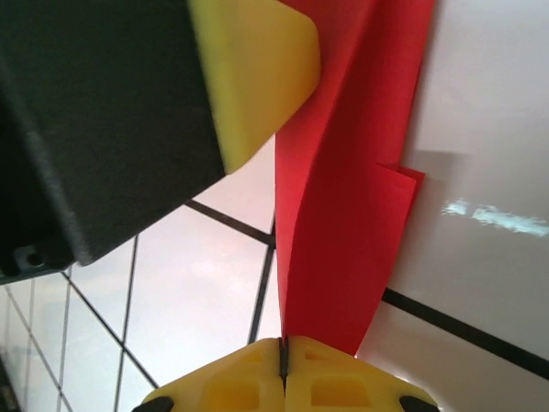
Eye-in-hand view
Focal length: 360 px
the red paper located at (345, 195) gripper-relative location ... right 0.016 m, up 0.036 m and forward 0.022 m
